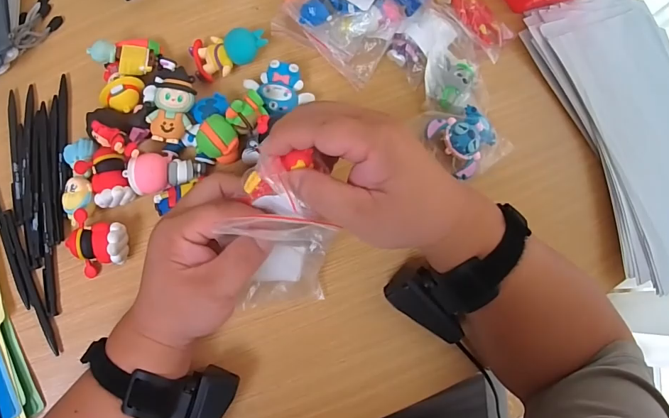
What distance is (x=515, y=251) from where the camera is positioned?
0.936ft

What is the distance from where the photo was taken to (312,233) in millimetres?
276

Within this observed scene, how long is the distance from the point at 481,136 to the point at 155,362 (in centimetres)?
31.7

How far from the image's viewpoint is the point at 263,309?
33.4 centimetres

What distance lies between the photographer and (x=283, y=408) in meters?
0.330

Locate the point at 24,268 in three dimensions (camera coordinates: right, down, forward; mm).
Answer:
(-270, 50, 310)

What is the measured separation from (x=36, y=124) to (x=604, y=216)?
572mm

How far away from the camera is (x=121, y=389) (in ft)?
0.836

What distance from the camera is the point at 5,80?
34.3 cm

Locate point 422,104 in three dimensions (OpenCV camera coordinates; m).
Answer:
(0.082, -0.095, 0.387)

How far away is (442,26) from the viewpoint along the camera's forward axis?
37.4 centimetres

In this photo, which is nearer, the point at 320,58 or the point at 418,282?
the point at 418,282

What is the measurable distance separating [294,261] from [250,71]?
0.570 feet

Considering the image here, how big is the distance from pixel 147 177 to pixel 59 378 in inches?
7.74

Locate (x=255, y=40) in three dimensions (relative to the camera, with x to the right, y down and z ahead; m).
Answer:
(-0.064, -0.147, 0.354)

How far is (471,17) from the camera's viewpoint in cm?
39.0

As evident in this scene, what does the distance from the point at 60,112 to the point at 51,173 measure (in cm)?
6.1

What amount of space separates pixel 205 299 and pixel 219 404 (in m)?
0.102

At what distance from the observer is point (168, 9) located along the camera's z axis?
0.379 m
